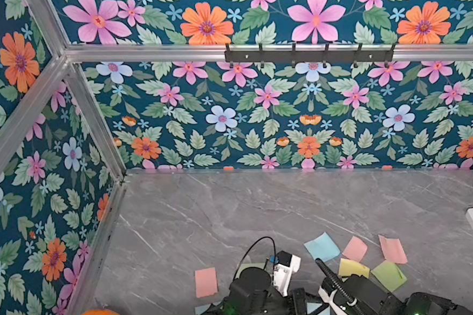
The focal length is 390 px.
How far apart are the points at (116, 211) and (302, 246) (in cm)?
56.1
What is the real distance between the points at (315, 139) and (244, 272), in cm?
60.3
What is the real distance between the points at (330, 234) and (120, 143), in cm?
68.3
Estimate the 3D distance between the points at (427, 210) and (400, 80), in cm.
37.1
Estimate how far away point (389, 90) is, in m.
1.05
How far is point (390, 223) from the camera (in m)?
1.11
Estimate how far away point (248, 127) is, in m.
1.14
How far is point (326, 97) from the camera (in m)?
1.07
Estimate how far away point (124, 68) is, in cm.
99.0
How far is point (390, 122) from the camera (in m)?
1.14
